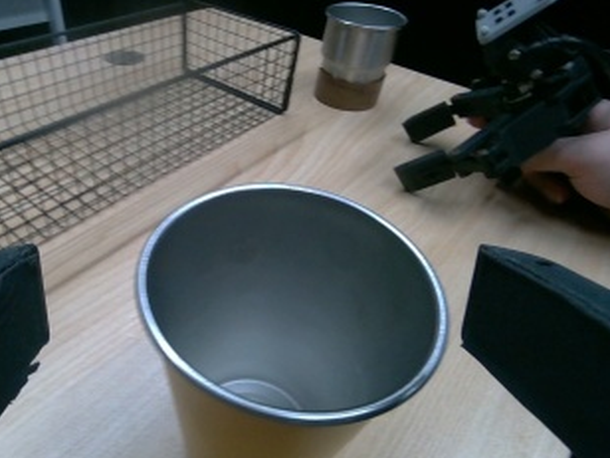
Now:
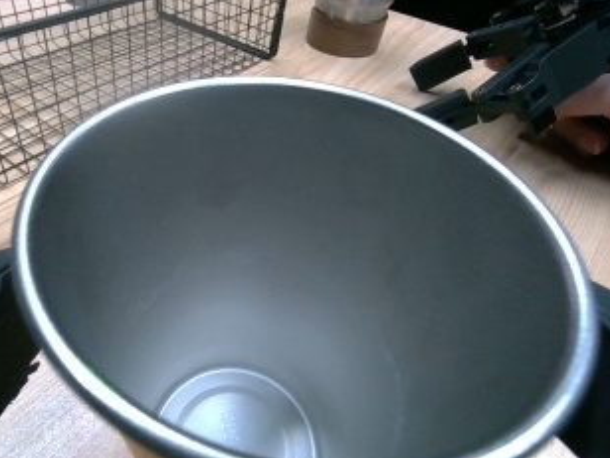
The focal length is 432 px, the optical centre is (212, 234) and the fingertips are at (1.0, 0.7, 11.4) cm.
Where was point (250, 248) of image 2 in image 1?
[264, 290]
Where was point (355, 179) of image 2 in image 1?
[334, 246]
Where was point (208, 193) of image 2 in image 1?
[237, 253]
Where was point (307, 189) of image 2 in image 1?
[303, 251]
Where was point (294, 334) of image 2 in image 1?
[295, 351]
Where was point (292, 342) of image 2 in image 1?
[294, 357]
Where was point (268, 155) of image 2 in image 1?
[276, 229]
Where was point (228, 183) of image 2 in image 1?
[250, 247]
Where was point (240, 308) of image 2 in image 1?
[256, 332]
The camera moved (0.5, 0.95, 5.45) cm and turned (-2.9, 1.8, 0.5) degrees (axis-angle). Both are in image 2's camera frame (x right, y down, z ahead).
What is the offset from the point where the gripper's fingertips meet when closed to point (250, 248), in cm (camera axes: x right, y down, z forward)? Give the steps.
Match in image 1: (264, 290)
Lens distortion: small
Corrected for the turn = (264, 290) rotated by (2.9, -1.8, -0.5) degrees = (250, 267)
Shift in y = 267 − 248 = 19 px
Pixels from centre = 267 − 234 = 33 px
Depth = (focal length × move down − pixels from centre × move ahead) / shift = (432 × 0.95 − 33 × 5.45) / 19 = (410.4 − 179.85) / 19 = 230.55 / 19 = 12.1 cm
Right of the camera = (x − centre x) × depth / focal length = (250 − 212) × 12.1 / 432 = 1.1 cm
Down from the camera = (y − centre y) × depth / focal length = (248 − 234) × 12.1 / 432 = 0.4 cm
From the fingertips = (right, down, depth) − fingertips = (1.1, 0.4, 12.1) − (1.0, 0.7, 11.4) = (0.1, -0.3, 0.7) cm
Between the fingers? maybe
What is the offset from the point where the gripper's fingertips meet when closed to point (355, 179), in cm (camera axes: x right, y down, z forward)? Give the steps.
Match in image 1: (334, 246)
Lens distortion: small
Corrected for the turn = (334, 246) rotated by (2.9, -1.8, -0.5) degrees = (319, 223)
Shift in y = 223 − 179 = 44 px
Pixels from centre = 223 − 234 = -11 px
Depth = (focal length × move down − pixels from centre × move ahead) / shift = (432 × 0.95 − (-11) × 5.45) / 44 = (410.4 − (-59.95)) / 44 = 470.35 / 44 = 10.7 cm
Right of the camera = (x − centre x) × depth / focal length = (355 − 212) × 10.7 / 432 = 3.5 cm
Down from the camera = (y − centre y) × depth / focal length = (179 − 234) × 10.7 / 432 = -1.4 cm
From the fingertips = (right, down, depth) − fingertips = (3.5, -1.4, 10.7) − (1.0, 0.7, 11.4) = (2.5, -2.1, -0.7) cm
Between the fingers? no
